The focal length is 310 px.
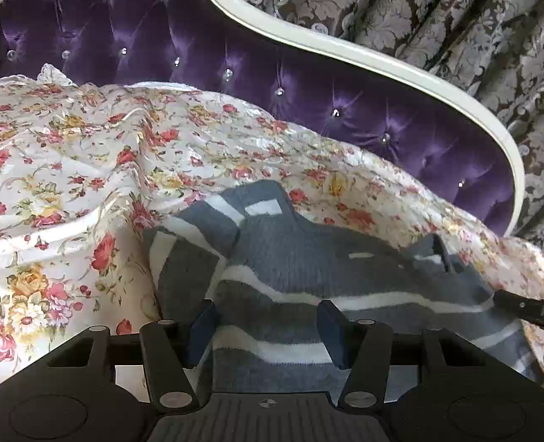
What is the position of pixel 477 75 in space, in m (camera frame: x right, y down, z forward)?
(0.375, -0.271, 0.434)

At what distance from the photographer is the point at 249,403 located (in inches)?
2.28

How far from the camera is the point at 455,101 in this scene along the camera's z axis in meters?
0.451

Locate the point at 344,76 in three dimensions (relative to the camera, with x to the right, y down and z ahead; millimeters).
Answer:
(114, -229, 448)

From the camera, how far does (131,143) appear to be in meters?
0.250

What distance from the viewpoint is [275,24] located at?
43.6 cm

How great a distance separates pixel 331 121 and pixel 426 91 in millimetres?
182

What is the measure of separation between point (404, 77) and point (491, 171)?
244mm

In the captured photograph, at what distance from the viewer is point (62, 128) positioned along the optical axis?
0.845 feet

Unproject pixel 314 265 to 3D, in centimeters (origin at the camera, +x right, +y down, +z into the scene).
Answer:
(3.0, 3.1, 21.6)

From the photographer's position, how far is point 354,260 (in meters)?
0.235

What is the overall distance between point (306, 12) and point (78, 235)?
483 mm

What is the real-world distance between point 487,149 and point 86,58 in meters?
0.717

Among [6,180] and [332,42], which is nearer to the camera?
[6,180]

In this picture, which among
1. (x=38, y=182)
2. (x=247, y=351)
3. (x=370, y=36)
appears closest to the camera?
(x=247, y=351)

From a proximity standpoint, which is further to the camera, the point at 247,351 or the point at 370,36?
the point at 370,36

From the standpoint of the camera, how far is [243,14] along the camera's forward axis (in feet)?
1.404

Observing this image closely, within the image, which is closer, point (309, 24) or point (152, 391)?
point (152, 391)

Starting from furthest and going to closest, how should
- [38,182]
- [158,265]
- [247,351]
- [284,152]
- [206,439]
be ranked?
[284,152] > [38,182] > [158,265] > [247,351] > [206,439]

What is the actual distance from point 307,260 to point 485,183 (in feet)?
1.567

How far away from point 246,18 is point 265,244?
0.409 meters

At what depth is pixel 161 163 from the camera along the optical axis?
0.906 feet

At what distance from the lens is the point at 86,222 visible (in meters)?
0.183
